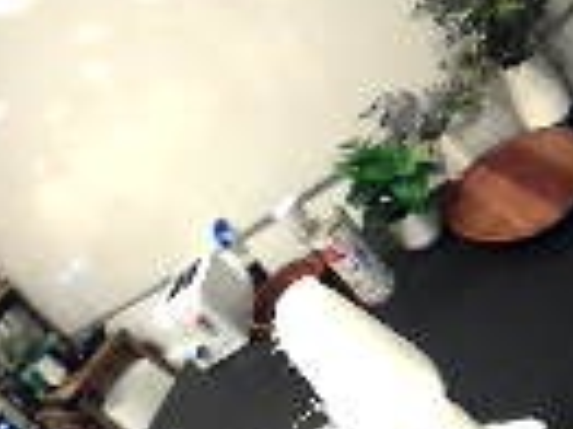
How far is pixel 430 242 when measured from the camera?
57.8 centimetres

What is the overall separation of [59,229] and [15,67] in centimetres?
72.0

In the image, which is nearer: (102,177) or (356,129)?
(356,129)

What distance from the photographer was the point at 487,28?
440mm

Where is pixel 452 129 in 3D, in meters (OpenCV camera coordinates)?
(0.372, -0.180, 0.684)

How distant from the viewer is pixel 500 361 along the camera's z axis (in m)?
0.339

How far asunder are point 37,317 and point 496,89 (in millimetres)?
2703

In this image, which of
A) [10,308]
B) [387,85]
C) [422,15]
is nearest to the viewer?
[422,15]

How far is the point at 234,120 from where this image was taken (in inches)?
31.56

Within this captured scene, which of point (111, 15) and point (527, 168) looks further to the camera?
point (111, 15)

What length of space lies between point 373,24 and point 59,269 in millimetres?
1727

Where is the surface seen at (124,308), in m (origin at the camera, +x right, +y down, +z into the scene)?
(-0.753, 0.462, 1.443)

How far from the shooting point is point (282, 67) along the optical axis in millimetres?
702

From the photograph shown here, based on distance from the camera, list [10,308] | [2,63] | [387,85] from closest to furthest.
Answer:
1. [387,85]
2. [2,63]
3. [10,308]

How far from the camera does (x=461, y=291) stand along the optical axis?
466mm

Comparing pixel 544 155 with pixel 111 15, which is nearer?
pixel 544 155

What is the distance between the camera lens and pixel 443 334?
43.2 cm

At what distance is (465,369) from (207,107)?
761mm

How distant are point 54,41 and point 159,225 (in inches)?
27.51

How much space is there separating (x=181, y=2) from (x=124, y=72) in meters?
0.269

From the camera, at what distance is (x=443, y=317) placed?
1.495 ft

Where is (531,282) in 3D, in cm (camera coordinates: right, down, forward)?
(32.3, 9.6, 38.3)

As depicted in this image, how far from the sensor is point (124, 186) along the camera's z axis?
3.355ft
